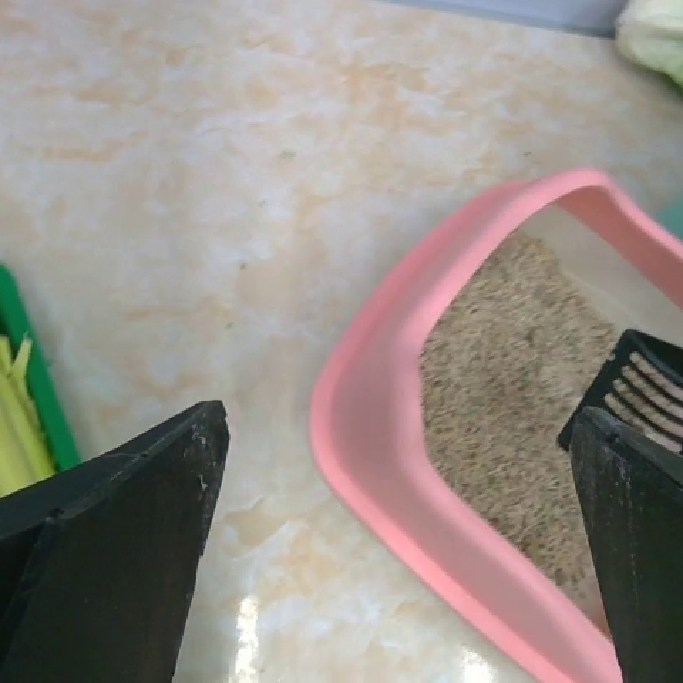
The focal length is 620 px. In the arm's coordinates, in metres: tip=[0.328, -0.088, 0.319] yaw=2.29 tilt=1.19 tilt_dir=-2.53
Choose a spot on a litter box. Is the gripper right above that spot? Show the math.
Litter box: at (648, 283)
Going straight down, the gripper lands at: (280, 495)
Gap right in the image ~ 0.260 m
Gap up in the image ~ 0.158 m
Image right, in the arm's axes = (cos(yaw), sin(yaw)) = (cos(2.29), sin(2.29)) = (-0.659, 0.752)
Image up, in the arm's axes = (-sin(yaw), cos(yaw)) = (-0.752, -0.659)
Move = gap right * image right + gap up * image up = 0.260 * (-0.659, 0.752) + 0.158 * (-0.752, -0.659) = (-0.290, 0.091) m
Target = tip + move = (0.328, -0.088) + (-0.290, 0.091) = (0.038, 0.003) m
Length of the move = sqrt((-0.290)**2 + 0.091**2) = 0.304 m
Lined up (within 0.02 m)? 0.304 >= 0.02, so no
